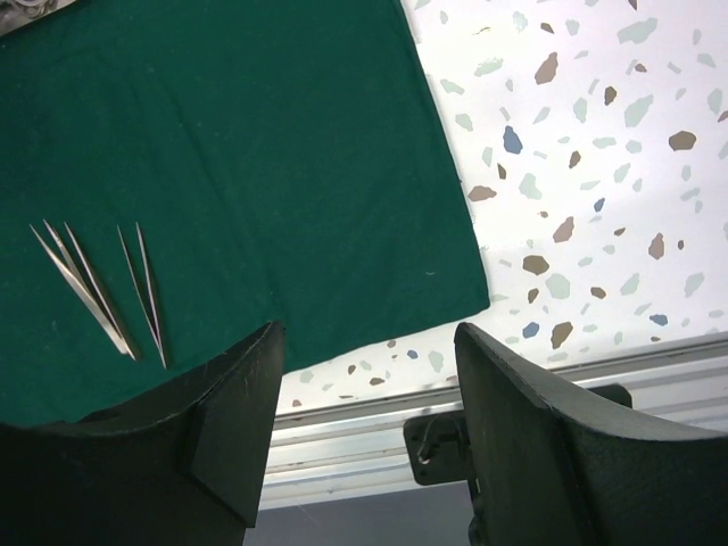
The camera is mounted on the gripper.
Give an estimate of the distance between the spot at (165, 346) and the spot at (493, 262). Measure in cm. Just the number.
29.5

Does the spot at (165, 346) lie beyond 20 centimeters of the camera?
yes

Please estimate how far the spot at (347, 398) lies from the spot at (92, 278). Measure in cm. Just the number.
24.6

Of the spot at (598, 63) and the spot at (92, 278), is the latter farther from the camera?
yes

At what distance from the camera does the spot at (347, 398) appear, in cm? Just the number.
41.1

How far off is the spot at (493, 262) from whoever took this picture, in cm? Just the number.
36.3

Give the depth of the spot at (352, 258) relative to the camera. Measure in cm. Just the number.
36.6

